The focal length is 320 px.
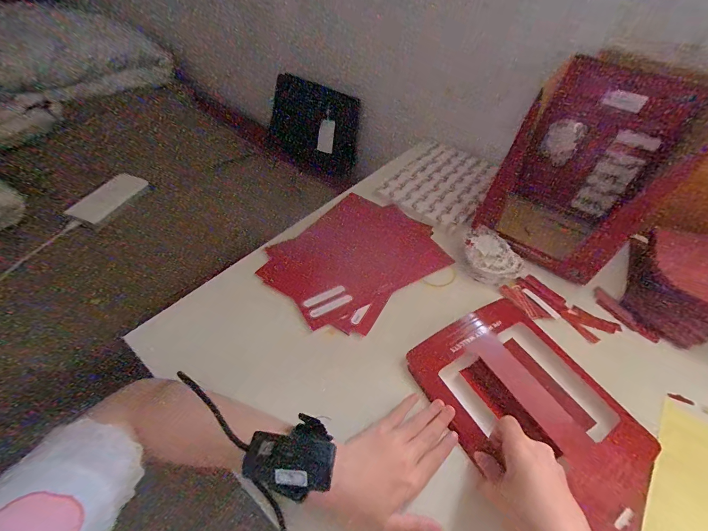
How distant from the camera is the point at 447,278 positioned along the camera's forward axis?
499 millimetres

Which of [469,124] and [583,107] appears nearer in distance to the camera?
[583,107]

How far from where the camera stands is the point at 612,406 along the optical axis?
38.0 centimetres

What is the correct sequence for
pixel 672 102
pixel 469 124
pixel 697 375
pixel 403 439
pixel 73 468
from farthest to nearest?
1. pixel 469 124
2. pixel 672 102
3. pixel 697 375
4. pixel 403 439
5. pixel 73 468

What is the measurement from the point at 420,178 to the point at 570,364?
0.42m

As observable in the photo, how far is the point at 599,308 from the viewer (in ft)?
1.63

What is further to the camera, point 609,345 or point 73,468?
point 609,345

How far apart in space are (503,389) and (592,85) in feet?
1.71

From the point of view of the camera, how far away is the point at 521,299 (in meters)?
0.49

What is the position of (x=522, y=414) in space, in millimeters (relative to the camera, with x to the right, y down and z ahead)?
(195, 173, 376)

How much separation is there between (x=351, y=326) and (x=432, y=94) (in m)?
0.53

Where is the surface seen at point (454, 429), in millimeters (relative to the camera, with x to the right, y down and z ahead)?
(110, 181, 357)

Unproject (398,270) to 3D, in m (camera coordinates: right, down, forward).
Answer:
(0.069, 0.008, 0.501)

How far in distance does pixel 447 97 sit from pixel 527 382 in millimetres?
578

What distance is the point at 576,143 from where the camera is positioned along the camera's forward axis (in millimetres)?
580

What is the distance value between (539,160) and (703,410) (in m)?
0.44

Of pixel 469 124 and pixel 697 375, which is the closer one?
pixel 697 375

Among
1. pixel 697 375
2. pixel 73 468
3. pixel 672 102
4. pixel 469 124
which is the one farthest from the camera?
pixel 469 124

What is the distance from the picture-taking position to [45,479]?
0.764 feet

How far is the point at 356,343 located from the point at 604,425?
0.30 metres

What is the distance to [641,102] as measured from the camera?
0.52 m

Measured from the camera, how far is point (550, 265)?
536 mm

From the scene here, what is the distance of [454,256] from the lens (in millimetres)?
542
